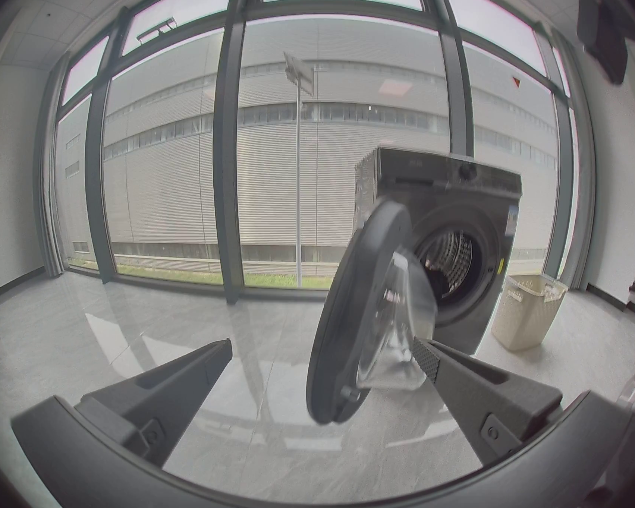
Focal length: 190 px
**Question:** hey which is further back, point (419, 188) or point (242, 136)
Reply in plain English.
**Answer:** Point (242, 136), it's more distant.

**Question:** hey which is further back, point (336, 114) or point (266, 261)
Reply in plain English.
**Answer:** Point (266, 261), it's more distant.

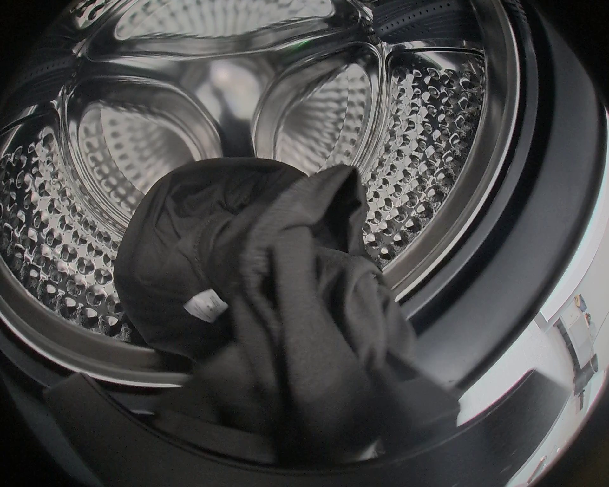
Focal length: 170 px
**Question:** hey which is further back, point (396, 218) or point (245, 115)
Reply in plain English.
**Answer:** Point (396, 218), it's more distant.

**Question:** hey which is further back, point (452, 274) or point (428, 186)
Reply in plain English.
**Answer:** Point (428, 186), it's more distant.

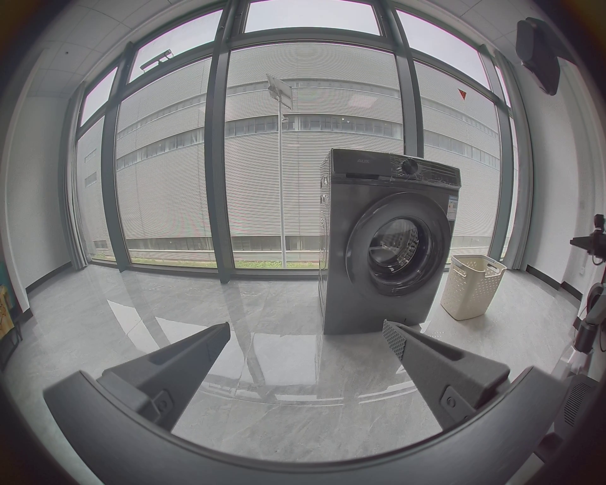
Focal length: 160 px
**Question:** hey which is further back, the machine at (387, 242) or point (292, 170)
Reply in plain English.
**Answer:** Point (292, 170), it's more distant.

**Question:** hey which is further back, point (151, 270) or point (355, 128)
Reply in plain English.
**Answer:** Point (151, 270), it's more distant.

